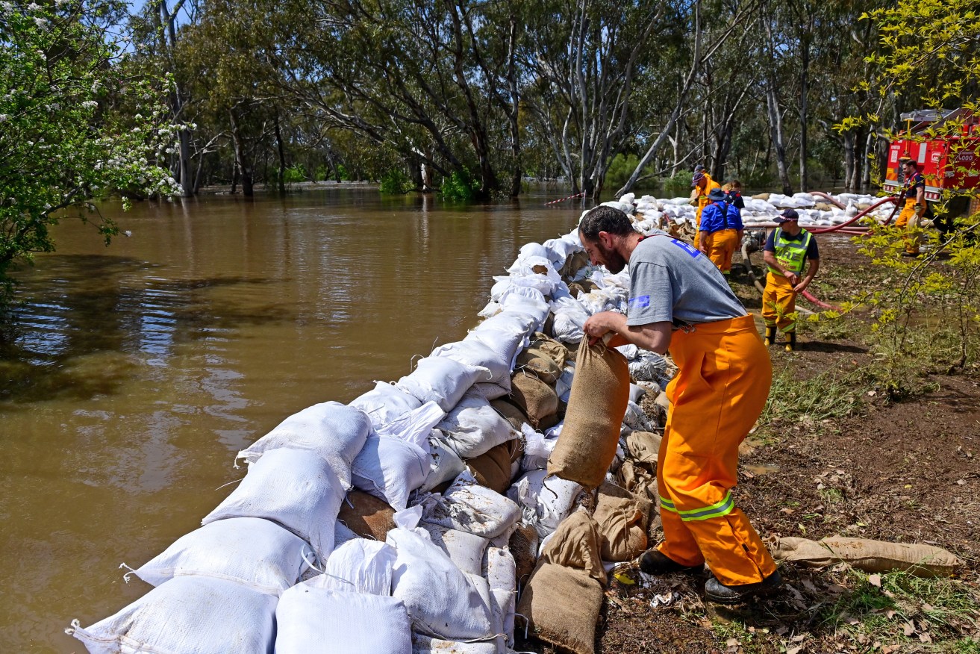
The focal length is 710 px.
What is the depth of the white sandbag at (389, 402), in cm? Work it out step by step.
Edge pixels: (373, 428), (413, 396)
Actual span ≈ 24.1 cm
Span in the image = √((413 - 373)² + (428 - 396)²) = 51 px
Distance from the camera = focal length × actual span / span in the image = 710 × 24.1 / 51 = 335.5 cm
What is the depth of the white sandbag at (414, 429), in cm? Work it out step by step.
Edge pixels: (375, 430), (428, 450)
Actual span ≈ 25.0 cm
Span in the image = √((428 - 375)² + (450 - 430)²) = 57 px
Distance from the camera = focal length × actual span / span in the image = 710 × 25.0 / 57 = 311.4 cm
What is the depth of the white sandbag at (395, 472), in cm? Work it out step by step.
Edge pixels: (363, 447), (423, 483)
Actual span ≈ 27.8 cm
Span in the image = √((423 - 363)² + (483 - 447)²) = 70 px
Distance from the camera = focal length × actual span / span in the image = 710 × 27.8 / 70 = 282.0 cm
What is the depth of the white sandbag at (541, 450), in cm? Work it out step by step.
Edge pixels: (526, 423), (526, 471)
Actual span ≈ 24.7 cm
Span in the image = 471 - 423 = 48 px
Distance from the camera = focal length × actual span / span in the image = 710 × 24.7 / 48 = 365.4 cm
